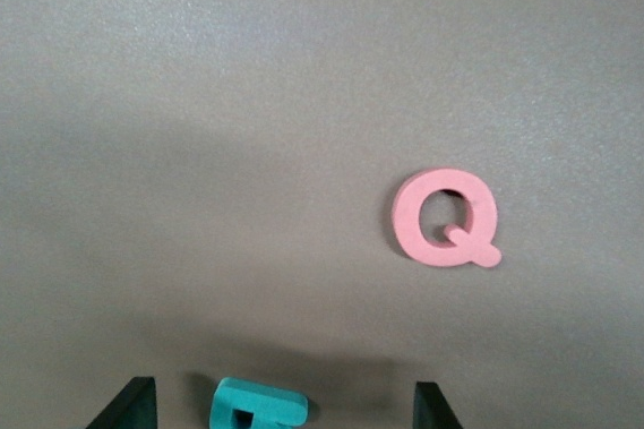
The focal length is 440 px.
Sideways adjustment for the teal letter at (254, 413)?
left: 1.1 cm
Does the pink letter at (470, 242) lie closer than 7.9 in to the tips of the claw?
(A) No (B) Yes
(B)
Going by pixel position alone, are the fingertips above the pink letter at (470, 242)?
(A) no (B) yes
(A)
